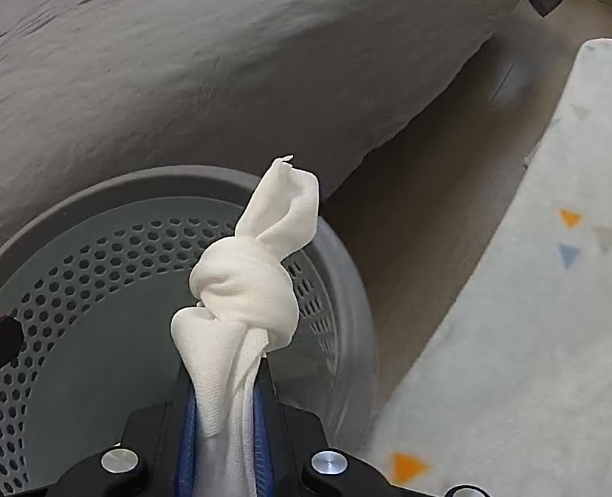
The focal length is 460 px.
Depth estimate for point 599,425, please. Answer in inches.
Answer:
Its depth is about 7 in.
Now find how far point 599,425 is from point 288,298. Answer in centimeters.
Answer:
The distance is about 16 cm.
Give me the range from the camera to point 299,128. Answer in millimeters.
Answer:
Approximately 517 mm.
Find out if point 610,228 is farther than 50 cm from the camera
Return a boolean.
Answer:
false
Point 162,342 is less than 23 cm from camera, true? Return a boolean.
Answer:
false
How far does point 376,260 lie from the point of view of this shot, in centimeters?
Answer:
Close to 83 cm.
